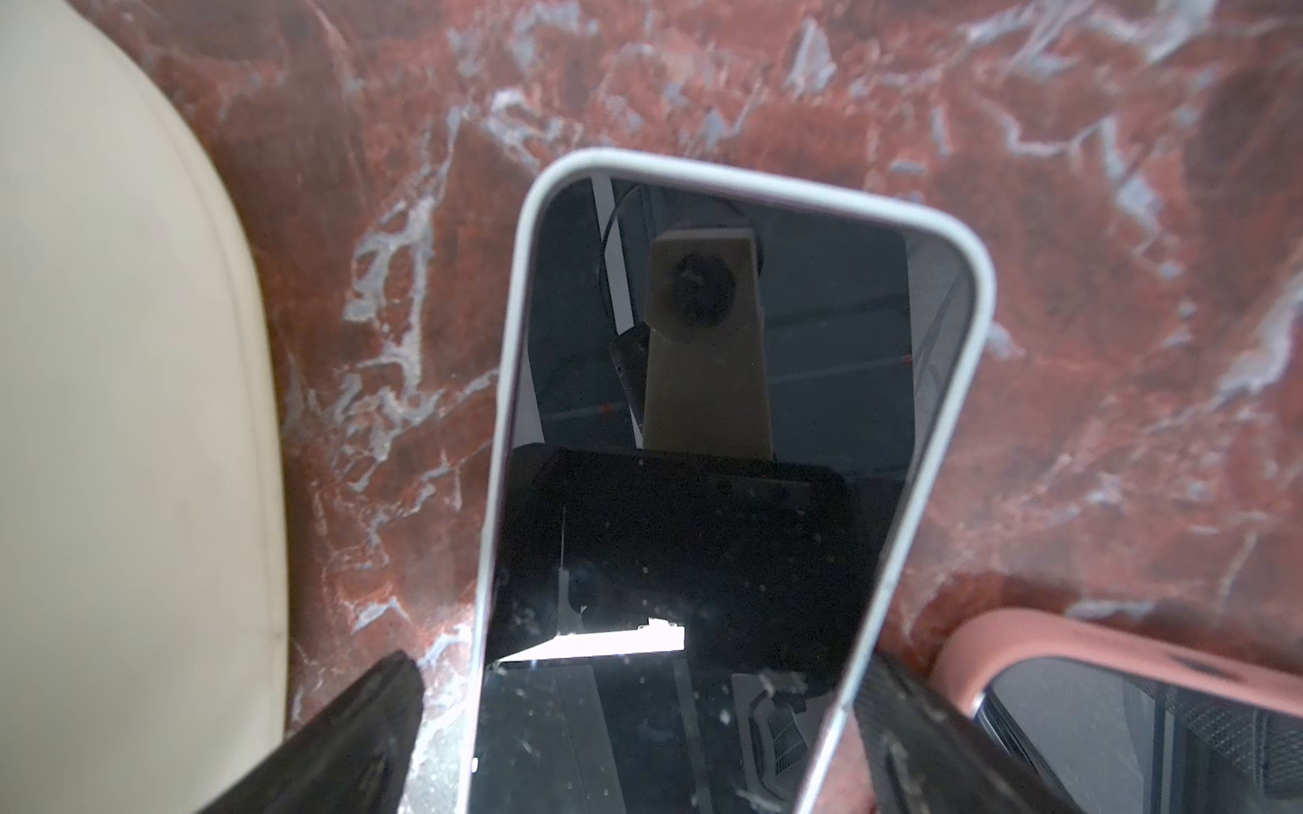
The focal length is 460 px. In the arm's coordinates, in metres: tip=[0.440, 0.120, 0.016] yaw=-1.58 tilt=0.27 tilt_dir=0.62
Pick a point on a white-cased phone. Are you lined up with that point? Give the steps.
White-cased phone: pixel (704, 353)
Spot straight below the gripper: (642, 652)
Gap right in the image ≈ 0.010 m
Gap up in the image ≈ 0.062 m
Image right, in the arm's axes = (cos(yaw), sin(yaw)) = (cos(-1.58), sin(-1.58)) = (-0.009, -1.000)
Image up, in the arm's axes = (-sin(yaw), cos(yaw)) = (1.000, -0.009)
Move = gap right * image right + gap up * image up = 0.010 * (-0.009, -1.000) + 0.062 * (1.000, -0.009) = (0.062, -0.011) m
Goal = tip + move = (0.440, 0.120) + (0.062, -0.011) = (0.502, 0.109) m
Length of the move = sqrt(0.062^2 + (-0.011)^2) = 0.063 m
Lined up (within 0.02 m)? 0.063 >= 0.02, so no
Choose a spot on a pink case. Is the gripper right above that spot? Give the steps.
Pink case: pixel (1128, 705)
Spot straight below the gripper: (642, 652)
Gap right in the image ≈ 0.091 m
Gap up in the image ≈ 0.004 m
Image right, in the arm's axes = (cos(yaw), sin(yaw)) = (cos(-1.58), sin(-1.58)) = (-0.009, -1.000)
Image up, in the arm's axes = (-sin(yaw), cos(yaw)) = (1.000, -0.009)
Move = gap right * image right + gap up * image up = 0.091 * (-0.009, -1.000) + 0.004 * (1.000, -0.009) = (0.003, -0.091) m
Goal = tip + move = (0.440, 0.120) + (0.003, -0.091) = (0.443, 0.029) m
Length of the move = sqrt(0.003^2 + (-0.091)^2) = 0.091 m
Lined up (within 0.02 m)? 0.091 >= 0.02, so no
